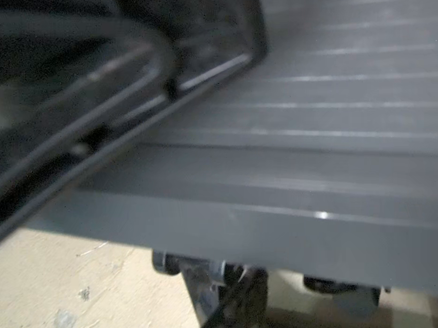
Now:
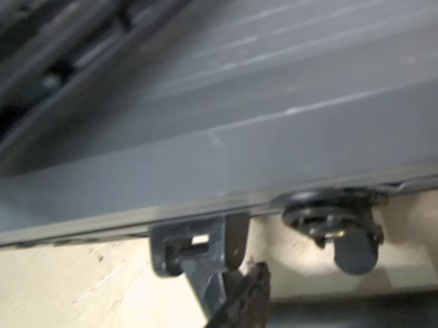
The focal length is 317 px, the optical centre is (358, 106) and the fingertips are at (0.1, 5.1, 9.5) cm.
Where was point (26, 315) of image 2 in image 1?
[34, 256]
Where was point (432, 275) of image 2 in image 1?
out of view
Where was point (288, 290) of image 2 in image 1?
[283, 302]
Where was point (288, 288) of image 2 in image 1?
[282, 300]
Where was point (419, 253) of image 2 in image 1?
[421, 301]
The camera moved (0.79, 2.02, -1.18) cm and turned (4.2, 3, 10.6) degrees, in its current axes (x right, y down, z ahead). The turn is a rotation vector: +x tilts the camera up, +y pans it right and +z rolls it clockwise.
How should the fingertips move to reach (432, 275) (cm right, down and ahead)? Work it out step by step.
Match in image 1: out of view, so can't triangulate
Estimated depth ≈ 14.0 cm
Right of the camera ≈ 3.3 cm
Down from the camera ≈ 7.0 cm
From the fingertips = (right, down, depth) − fingertips = (3.3, 7.0, 14.0) − (0.1, 5.1, 9.5) = (3.2, 1.9, 4.5) cm
If I closed now, would that point be between the fingertips? no
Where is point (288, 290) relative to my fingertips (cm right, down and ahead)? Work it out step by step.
Match in image 1: (283, 302)
Lens distortion: small
With the camera's turn undone = (283, 302) rotated by (-4.2, -3, -10.6) degrees = (303, 351)
Parallax in y = 351 − 290 = 61 px
Pixels from centre = 351 − 106 = 245 px
Depth = (focal length × move down − pixels from centre × move ahead) ÷ parallax = (317 × 2.02 − 245 × (-1.18)) ÷ 61 = (640.34 − (-289.1)) ÷ 61 = 929.44 ÷ 61 = 15.2 cm
Right of the camera ≈ -3.4 cm
Down from the camera ≈ 8.3 cm
From the fingertips = (right, down, depth) − fingertips = (-3.4, 8.3, 15.2) − (0.1, 5.1, 9.5) = (-3.5, 3.2, 5.7) cm
If I closed now, would that point be between the fingertips? no
